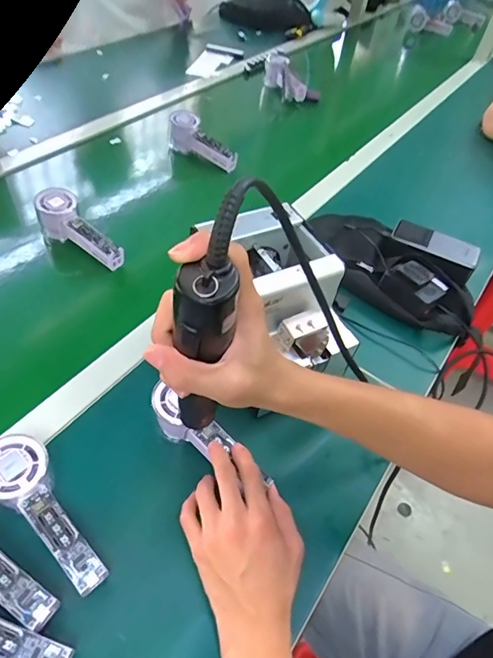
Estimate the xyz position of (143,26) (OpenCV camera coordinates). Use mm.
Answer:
(-334, -983, 1454)

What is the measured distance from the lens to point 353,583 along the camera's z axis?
574mm

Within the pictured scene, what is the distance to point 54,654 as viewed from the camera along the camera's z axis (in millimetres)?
332

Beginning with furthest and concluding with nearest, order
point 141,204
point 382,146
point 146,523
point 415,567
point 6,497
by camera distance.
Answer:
point 415,567 → point 382,146 → point 141,204 → point 146,523 → point 6,497

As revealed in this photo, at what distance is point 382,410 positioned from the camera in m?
0.350

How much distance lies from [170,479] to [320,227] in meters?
0.429

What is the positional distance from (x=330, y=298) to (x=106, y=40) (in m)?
1.339

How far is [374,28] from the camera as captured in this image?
208.4 cm

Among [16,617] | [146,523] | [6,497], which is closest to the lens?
[16,617]

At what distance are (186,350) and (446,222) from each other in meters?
1.157

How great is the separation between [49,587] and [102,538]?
0.054 meters

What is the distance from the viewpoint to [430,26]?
1.663 metres

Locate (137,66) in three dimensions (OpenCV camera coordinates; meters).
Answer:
(-0.350, -0.843, 1.437)

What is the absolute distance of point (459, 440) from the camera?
1.155ft

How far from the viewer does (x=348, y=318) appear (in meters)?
0.622

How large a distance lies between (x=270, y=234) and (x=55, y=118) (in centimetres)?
121.3

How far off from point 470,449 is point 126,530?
1.016 ft

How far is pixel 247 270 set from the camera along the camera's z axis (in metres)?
0.273

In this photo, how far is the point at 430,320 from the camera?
1.999 ft

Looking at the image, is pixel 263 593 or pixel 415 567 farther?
pixel 415 567

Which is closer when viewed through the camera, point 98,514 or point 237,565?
point 237,565

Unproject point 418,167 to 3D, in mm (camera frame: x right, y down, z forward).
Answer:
(438, -409, 1138)

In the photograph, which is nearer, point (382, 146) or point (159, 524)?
point (159, 524)
